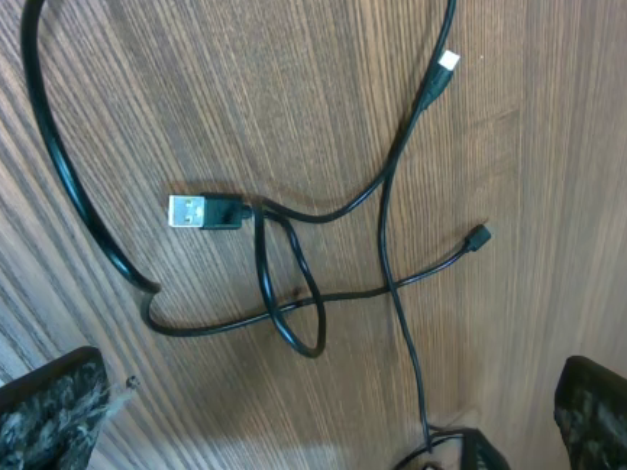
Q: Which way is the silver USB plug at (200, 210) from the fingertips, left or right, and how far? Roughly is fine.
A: For the silver USB plug at (200, 210): 0.05m left.
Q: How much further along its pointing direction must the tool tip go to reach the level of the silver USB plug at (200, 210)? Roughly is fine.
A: Roughly 0.10m ahead of the tips.
